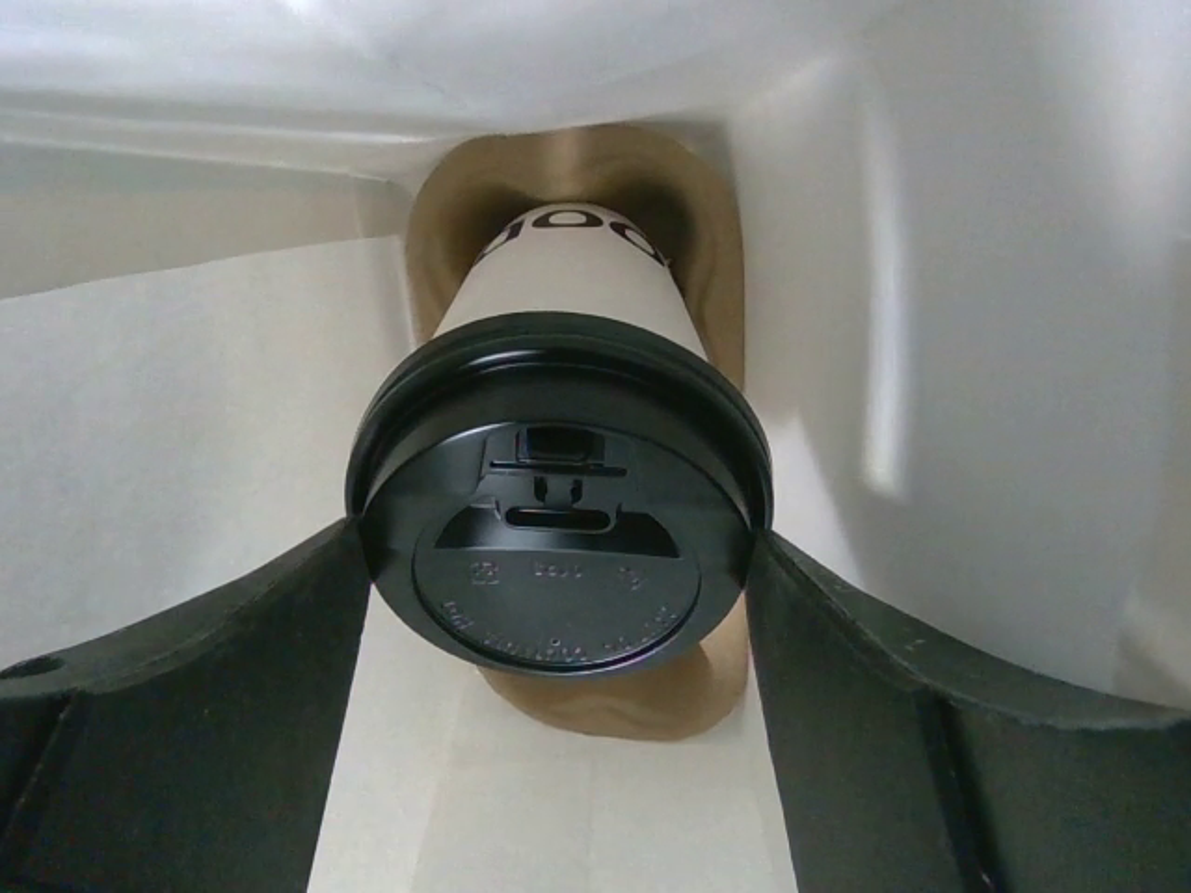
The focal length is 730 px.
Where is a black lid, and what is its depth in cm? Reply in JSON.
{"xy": [561, 488], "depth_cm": 13.2}
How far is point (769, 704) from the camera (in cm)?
12.7
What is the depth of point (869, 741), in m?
0.081
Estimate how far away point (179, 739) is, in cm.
7.6
